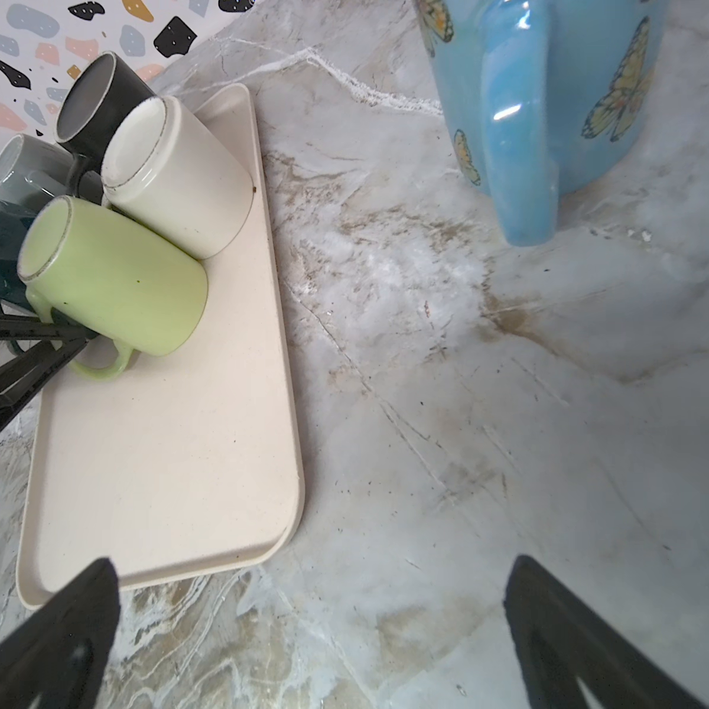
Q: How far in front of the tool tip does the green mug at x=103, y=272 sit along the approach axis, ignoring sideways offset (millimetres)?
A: 190 millimetres.
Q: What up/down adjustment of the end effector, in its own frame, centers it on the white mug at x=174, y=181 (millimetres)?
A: Up by 65 millimetres.
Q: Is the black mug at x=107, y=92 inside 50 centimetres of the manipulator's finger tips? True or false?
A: True.
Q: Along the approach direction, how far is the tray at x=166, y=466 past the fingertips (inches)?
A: 6.1 inches.
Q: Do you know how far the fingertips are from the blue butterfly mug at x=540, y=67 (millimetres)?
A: 148 millimetres.
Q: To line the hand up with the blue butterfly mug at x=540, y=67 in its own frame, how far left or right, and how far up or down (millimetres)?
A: Right by 66 millimetres, up by 106 millimetres.
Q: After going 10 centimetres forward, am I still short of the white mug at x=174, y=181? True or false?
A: True.
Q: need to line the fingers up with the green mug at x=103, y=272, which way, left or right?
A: Left.
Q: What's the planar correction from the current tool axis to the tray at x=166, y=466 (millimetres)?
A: Left by 107 millimetres, down by 106 millimetres.
